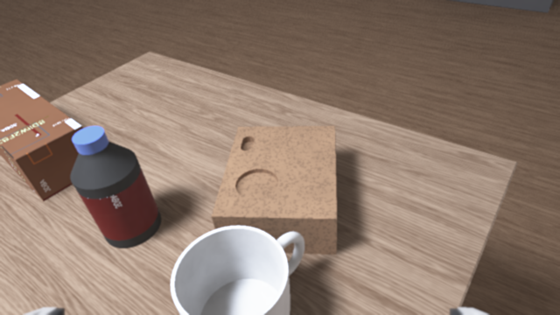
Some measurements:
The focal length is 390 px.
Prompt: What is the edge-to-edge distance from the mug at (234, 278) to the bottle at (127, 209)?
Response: 0.107 meters

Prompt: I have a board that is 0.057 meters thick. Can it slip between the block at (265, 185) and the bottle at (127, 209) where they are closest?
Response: yes

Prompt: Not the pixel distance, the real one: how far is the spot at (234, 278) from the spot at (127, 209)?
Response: 0.135 meters

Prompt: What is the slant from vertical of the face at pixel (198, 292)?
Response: 4 deg

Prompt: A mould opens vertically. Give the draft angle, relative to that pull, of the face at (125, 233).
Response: 0 deg

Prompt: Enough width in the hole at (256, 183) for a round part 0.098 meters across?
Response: no

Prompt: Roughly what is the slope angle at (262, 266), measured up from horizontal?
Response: 86 deg

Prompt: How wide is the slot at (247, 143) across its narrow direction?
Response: 0.015 meters

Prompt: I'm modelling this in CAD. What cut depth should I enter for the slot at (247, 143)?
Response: 0.009 meters

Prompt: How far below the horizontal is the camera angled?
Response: 40 deg

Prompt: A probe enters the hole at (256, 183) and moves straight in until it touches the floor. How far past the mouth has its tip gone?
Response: 0.006 meters

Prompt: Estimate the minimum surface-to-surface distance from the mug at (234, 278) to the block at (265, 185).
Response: 0.016 meters

